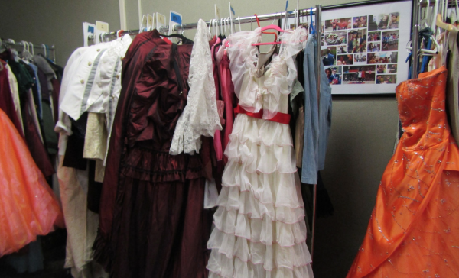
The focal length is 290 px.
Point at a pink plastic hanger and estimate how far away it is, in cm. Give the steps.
Location: (268, 28)
Edge pixels: (254, 14), (278, 43)
Size in the image = √((278 - 254)² + (43 - 14)²) = 38 px
Physical size ≈ 18.3 cm
Depth = focal length × physical size / size in the image = 290 × 18.3 / 38 = 139.7 cm
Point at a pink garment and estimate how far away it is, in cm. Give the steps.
Location: (218, 105)
Edge pixels: (216, 39), (219, 160)
Size in the image = √((219 - 216)² + (160 - 39)²) = 121 px
Physical size ≈ 62.8 cm
Depth = focal length × physical size / size in the image = 290 × 62.8 / 121 = 150.5 cm
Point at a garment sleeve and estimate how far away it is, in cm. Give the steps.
Location: (310, 117)
Edge pixels: (310, 38), (310, 183)
Size in the image = 183 - 38 = 145 px
Physical size ≈ 66.5 cm
Depth = focal length × physical size / size in the image = 290 × 66.5 / 145 = 133.0 cm
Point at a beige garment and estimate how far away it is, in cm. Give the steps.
Location: (14, 93)
Edge pixels: (7, 63), (23, 134)
Size in the image = √((23 - 7)² + (134 - 63)²) = 73 px
Physical size ≈ 45.0 cm
Depth = focal length × physical size / size in the image = 290 × 45.0 / 73 = 178.8 cm
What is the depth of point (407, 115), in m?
1.257
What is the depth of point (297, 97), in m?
1.395
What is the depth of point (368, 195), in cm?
190.4
